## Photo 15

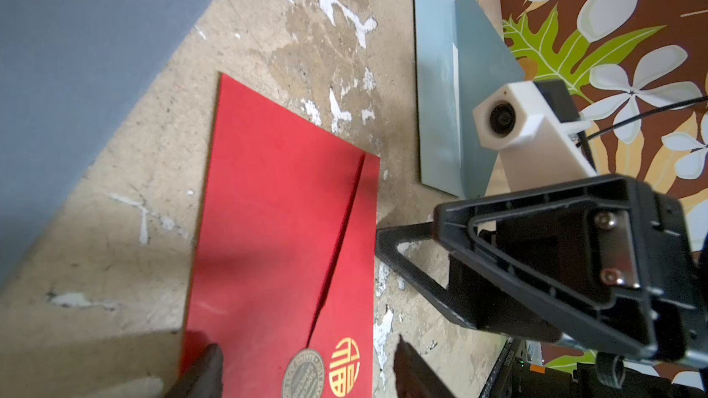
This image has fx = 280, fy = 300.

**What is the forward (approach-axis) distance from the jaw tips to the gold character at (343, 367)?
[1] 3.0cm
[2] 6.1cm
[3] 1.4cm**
[1]

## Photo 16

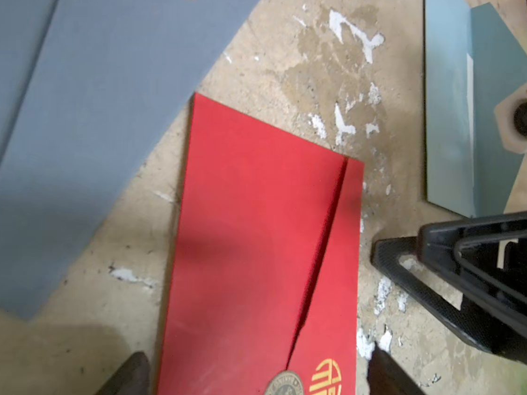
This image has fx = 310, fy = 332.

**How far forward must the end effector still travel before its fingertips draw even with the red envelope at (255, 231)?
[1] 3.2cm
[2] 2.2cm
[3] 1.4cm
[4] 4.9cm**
[4]

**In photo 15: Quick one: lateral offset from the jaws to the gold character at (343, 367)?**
right by 1.6cm

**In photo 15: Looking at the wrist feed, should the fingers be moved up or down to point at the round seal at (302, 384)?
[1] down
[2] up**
[1]

